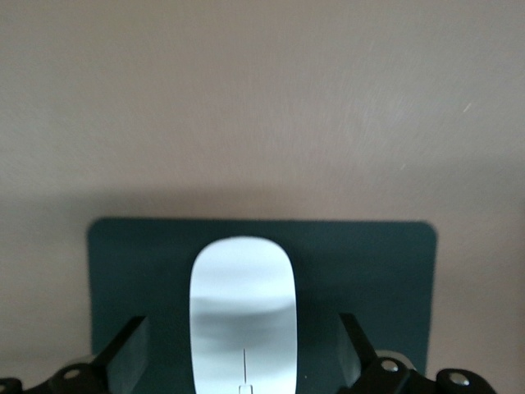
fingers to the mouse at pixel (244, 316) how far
8 mm
